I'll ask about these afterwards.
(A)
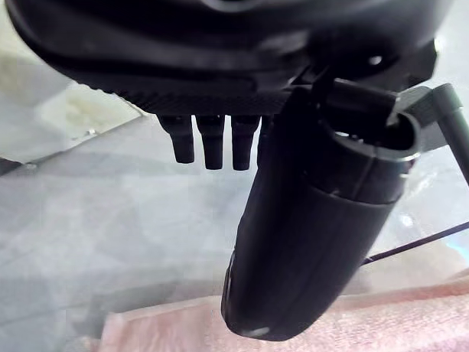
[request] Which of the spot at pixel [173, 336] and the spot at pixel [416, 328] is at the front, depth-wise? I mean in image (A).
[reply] spot at pixel [416, 328]
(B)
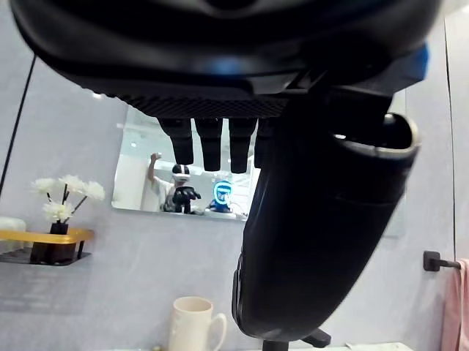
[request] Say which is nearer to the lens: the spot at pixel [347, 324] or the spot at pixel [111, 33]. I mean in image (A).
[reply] spot at pixel [111, 33]
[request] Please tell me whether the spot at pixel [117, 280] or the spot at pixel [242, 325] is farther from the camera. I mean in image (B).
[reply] spot at pixel [117, 280]
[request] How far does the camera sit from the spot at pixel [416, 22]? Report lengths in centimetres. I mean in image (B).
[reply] 4.1
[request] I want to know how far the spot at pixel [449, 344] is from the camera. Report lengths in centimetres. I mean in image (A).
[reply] 13.4
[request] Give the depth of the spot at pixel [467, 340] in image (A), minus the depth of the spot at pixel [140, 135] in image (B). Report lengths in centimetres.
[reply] -40.4
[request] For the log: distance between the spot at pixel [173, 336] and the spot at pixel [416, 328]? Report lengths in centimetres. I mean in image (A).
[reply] 18.2
